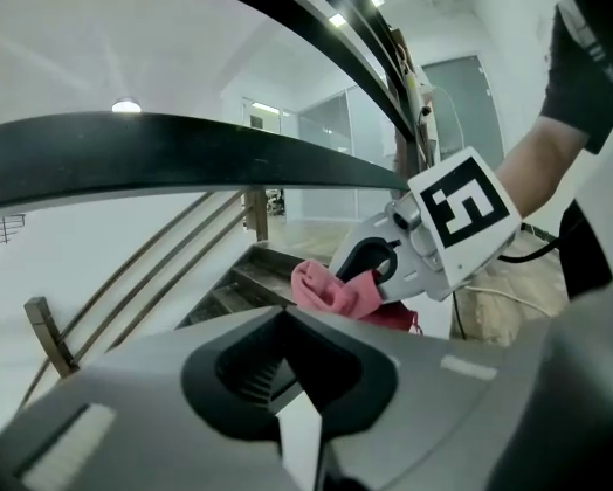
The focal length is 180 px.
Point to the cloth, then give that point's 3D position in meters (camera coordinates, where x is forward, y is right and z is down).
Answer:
[332,291], at (0.180, 0.027, 0.047)

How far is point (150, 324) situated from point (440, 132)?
3.781 meters

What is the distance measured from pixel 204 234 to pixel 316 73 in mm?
3457

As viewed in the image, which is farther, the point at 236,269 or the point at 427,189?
the point at 236,269

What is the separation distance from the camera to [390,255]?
0.558ft

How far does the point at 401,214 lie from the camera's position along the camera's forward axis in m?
0.148

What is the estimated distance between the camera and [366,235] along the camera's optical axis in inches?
7.26

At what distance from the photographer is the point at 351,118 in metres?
2.392

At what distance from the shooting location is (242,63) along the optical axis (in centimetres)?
128.9

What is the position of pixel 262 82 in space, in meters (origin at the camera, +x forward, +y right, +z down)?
(2.320, -0.706, -2.890)

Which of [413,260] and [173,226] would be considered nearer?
[413,260]

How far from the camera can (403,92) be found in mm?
439

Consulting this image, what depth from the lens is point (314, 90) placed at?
2.570 metres

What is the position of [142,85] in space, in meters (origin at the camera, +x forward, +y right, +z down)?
(1.776, -3.221, -3.147)

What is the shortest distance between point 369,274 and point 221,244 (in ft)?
4.602

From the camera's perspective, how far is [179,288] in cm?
113.6

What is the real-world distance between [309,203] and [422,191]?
10.909 ft

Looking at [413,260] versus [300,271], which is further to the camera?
[300,271]

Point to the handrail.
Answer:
[147,153]
